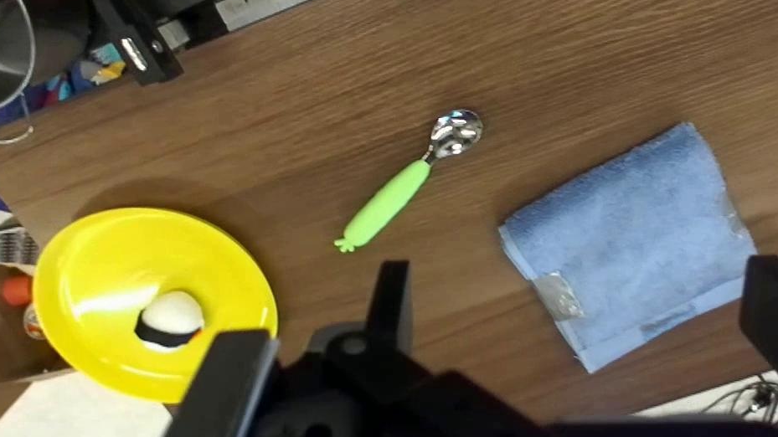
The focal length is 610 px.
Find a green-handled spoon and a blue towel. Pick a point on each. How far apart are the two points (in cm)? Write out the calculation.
Green-handled spoon: pixel (456, 131), depth ≈ 45.0 cm
Blue towel: pixel (631, 246), depth ≈ 48.6 cm
Difference in the image plane ≈ 16.2 cm
Depth difference = 48.6 - 45.0 = 3.6 cm
Distance = √(difference in the image plane² + depth difference²) = √(16.2² + 3.6²) = 16.6 cm
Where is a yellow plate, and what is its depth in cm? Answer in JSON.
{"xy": [132, 254], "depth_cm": 48.1}
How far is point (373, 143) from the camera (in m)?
0.46
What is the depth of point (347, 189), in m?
0.48
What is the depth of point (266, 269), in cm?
50.2
